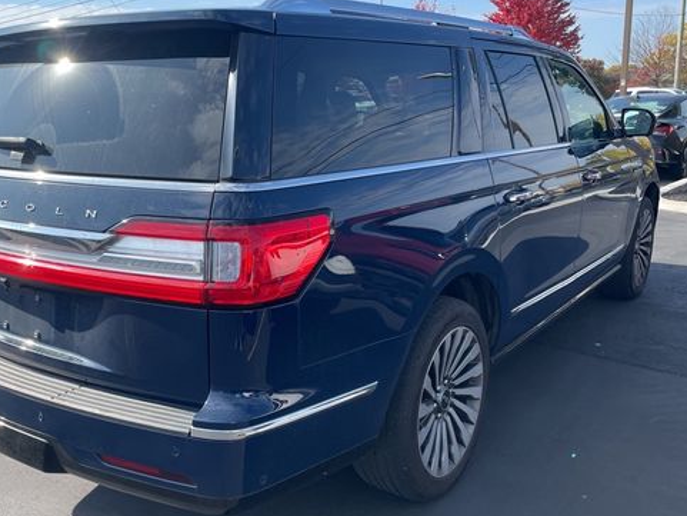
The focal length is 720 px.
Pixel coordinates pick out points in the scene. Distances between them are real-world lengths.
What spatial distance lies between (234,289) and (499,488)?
180 cm

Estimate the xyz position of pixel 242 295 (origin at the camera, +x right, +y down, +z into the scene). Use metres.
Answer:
(-0.29, 0.11, 2.08)

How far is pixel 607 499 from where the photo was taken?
3.17m

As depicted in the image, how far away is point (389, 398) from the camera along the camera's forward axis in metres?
2.66

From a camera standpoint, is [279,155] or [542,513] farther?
[542,513]

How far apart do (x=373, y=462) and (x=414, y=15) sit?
74.6 inches

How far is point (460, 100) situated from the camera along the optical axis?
3255 millimetres

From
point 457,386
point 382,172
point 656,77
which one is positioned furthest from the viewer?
point 656,77

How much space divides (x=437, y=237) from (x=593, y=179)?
212cm

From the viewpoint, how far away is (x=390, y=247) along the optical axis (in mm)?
2560

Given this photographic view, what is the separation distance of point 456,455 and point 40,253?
1.95 metres

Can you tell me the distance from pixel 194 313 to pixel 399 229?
864 mm

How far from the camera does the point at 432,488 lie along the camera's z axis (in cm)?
304

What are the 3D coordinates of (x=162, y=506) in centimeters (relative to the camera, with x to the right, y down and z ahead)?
(-78, 106, 306)

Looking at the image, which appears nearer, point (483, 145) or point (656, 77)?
point (483, 145)

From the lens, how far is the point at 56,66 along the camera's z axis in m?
2.59

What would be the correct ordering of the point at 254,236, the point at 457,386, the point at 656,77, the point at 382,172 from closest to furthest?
the point at 254,236 < the point at 382,172 < the point at 457,386 < the point at 656,77

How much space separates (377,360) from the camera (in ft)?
8.34

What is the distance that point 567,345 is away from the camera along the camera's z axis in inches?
199

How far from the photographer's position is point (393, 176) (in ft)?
8.77

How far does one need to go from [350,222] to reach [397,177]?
39cm

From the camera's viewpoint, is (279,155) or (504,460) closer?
(279,155)

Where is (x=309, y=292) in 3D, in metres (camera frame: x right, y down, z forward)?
(-0.11, 0.11, 2.22)
